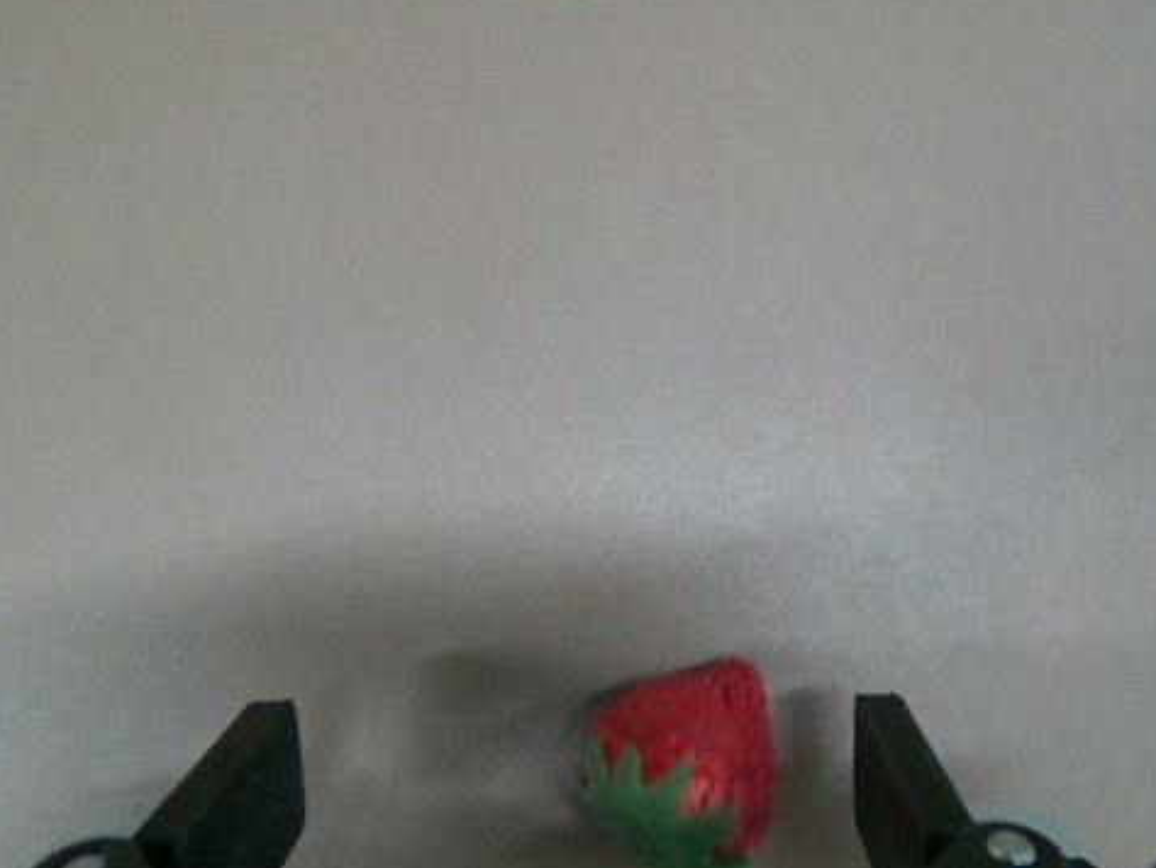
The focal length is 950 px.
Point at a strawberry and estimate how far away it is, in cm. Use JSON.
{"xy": [676, 754], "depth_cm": 14.7}
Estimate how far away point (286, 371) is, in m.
0.182
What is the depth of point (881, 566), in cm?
17.5
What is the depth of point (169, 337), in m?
0.183
